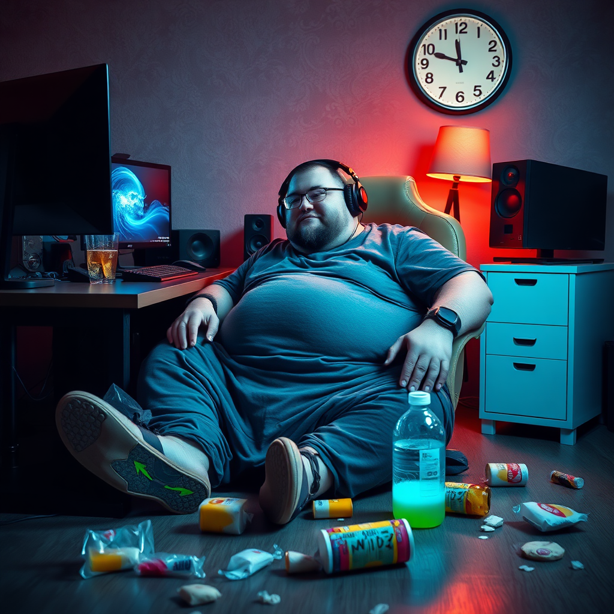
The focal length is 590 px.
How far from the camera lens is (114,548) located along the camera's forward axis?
3.72ft

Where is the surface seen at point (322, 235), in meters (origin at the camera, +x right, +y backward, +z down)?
(0.05, -1.85, -0.22)

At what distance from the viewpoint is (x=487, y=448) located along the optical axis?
199cm

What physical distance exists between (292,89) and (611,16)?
1350 millimetres

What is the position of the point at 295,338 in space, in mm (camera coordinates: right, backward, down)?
(-32, -1606, 86)

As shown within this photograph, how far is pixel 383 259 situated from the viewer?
1.77 m

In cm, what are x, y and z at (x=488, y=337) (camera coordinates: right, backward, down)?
(67, -218, 11)

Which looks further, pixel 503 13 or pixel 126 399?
pixel 503 13

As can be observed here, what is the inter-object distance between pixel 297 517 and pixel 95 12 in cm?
252

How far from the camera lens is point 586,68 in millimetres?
2445

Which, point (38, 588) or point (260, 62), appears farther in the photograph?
point (260, 62)

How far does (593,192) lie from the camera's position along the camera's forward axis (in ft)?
7.70

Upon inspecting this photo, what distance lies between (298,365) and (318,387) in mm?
79

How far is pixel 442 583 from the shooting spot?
1.06m

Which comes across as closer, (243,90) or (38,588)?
(38,588)

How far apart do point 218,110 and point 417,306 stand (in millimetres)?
1524

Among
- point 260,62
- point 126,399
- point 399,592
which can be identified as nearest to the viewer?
point 399,592

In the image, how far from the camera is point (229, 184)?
275 centimetres

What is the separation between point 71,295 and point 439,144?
1.62 metres

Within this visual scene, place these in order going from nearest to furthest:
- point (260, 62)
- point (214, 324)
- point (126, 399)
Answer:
1. point (126, 399)
2. point (214, 324)
3. point (260, 62)

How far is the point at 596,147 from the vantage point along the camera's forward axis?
2.46 meters

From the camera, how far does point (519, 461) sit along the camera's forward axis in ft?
6.03
